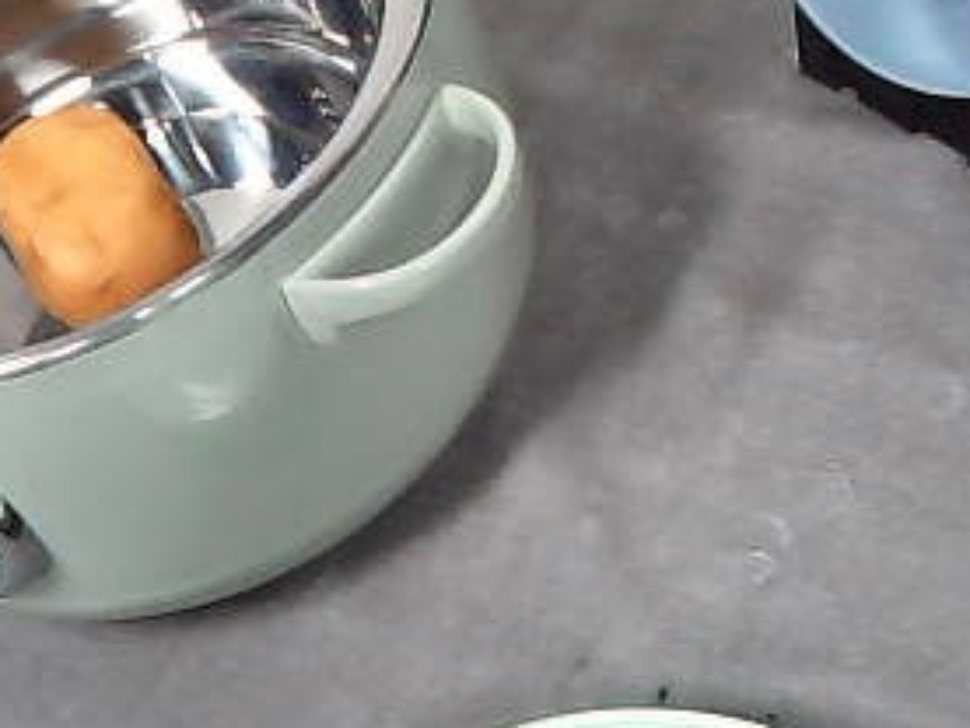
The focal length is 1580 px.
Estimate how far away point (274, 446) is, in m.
0.41
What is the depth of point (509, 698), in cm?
43.4
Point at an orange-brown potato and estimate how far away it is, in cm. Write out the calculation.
Pixel: (99, 232)
Opposite edges: (13, 249), (156, 167)
Apparent size = √((156 - 13)² + (249 - 167)²) = 165 px
True size ≈ 4.9 cm
Depth = focal length · true size / apparent size = 1580 · 4.9 / 165 = 46.9 cm
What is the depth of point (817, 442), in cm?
44.8
